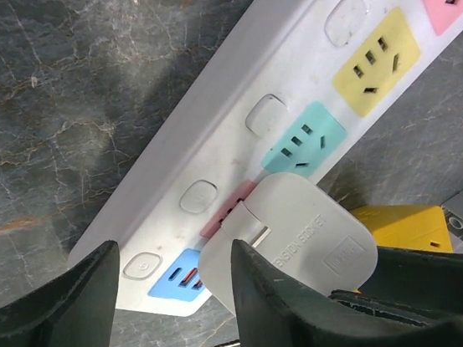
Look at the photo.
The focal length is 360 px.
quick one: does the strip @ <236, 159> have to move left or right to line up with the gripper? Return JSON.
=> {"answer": "left"}
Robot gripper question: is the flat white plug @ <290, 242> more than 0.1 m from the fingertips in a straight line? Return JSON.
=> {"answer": false}
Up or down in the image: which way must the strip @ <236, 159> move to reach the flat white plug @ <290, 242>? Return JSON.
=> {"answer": "down"}
